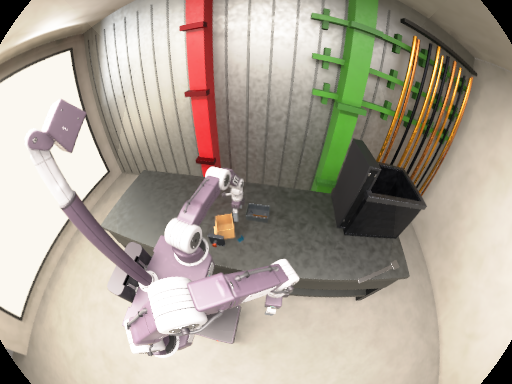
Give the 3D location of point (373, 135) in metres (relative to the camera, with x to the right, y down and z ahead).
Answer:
(1.518, -0.730, 1.876)

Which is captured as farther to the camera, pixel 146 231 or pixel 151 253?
pixel 151 253

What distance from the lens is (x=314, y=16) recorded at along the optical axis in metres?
1.034

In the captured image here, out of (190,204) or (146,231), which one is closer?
(190,204)

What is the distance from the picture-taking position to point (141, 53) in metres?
1.502

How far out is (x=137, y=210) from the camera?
4.752 ft

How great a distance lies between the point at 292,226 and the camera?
1408 millimetres

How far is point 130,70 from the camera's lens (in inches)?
65.41

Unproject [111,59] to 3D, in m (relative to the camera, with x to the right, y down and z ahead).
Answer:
(-2.173, -1.993, 1.500)

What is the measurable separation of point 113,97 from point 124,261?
3.056 m

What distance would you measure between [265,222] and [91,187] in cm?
322.3

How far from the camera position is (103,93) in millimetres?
1898

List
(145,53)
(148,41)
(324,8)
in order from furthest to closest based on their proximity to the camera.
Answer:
(145,53) > (148,41) > (324,8)

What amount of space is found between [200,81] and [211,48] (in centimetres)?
41.9

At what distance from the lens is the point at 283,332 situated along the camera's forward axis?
1.400 metres

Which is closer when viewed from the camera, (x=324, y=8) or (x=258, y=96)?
(x=324, y=8)

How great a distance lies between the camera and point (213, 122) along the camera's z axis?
6.662 feet

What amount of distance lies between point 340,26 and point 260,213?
208.3 cm

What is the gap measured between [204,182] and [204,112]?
58.49 inches

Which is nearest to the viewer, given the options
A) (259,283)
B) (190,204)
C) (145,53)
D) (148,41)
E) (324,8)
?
(259,283)

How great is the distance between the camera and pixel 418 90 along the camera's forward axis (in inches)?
47.28

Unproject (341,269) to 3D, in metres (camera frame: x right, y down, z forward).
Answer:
(0.629, 0.570, 1.122)

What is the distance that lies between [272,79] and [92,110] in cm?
316.0
